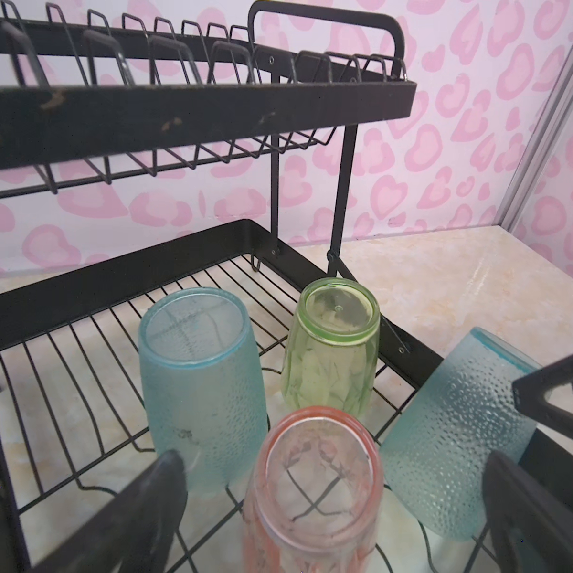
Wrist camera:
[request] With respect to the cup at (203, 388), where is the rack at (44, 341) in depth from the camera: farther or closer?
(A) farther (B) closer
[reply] (A)
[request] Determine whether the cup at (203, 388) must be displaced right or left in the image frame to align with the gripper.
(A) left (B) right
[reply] (B)
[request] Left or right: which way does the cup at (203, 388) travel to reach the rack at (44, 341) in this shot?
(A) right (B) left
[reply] (B)
